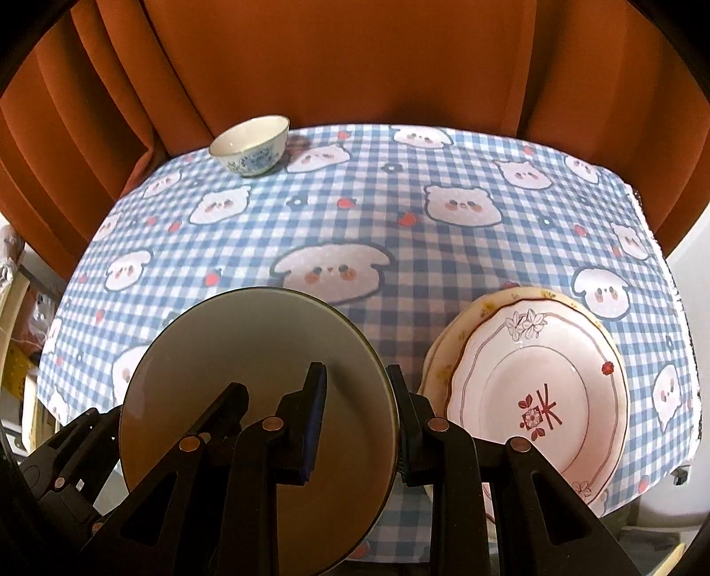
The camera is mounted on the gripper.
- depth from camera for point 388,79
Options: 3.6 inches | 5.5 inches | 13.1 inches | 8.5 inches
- 13.1 inches
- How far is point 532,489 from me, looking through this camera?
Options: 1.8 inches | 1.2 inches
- 1.8 inches
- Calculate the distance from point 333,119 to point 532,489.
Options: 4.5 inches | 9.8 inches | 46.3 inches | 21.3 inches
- 21.3 inches
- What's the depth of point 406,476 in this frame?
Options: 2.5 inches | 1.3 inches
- 2.5 inches
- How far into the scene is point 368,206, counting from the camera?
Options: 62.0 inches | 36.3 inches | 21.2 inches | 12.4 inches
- 12.4 inches
